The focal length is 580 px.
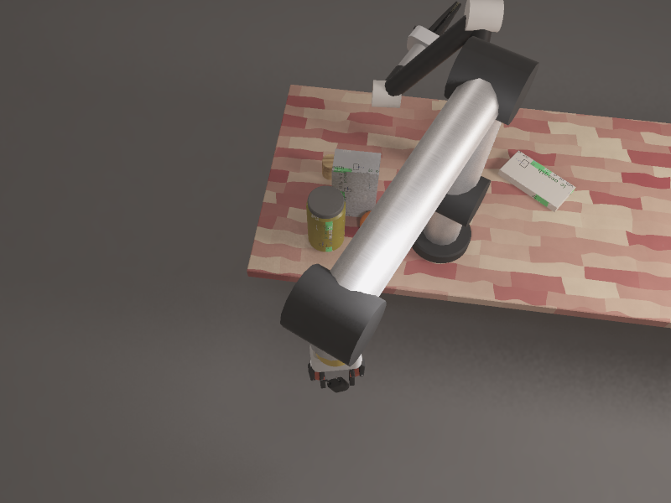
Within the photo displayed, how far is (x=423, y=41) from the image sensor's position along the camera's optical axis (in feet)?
4.395

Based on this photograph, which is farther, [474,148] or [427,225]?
[427,225]

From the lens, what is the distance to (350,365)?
32.02 inches

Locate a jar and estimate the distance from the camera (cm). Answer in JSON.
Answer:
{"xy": [325, 218], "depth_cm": 119.8}

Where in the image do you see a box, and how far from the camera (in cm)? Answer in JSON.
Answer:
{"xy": [356, 179], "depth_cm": 124.1}

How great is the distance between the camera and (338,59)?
2504 millimetres

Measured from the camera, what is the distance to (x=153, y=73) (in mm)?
2453

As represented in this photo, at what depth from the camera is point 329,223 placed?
1209 mm

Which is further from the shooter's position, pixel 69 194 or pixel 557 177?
pixel 69 194

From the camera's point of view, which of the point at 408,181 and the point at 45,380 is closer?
the point at 408,181

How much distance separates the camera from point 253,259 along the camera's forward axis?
130.8cm

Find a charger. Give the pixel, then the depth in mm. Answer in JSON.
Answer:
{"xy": [337, 384], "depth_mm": 1037}

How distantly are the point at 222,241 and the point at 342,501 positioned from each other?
943 mm

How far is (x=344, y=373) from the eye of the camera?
1.818 m

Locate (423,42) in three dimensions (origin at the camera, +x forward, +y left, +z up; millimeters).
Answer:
(1340, -201, 480)

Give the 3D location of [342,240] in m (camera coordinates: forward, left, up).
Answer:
(1.312, -0.016, 0.025)

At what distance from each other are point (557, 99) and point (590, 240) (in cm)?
125.9

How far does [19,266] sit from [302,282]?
1576 millimetres

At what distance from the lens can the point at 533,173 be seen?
1.409 meters

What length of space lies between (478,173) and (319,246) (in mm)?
388
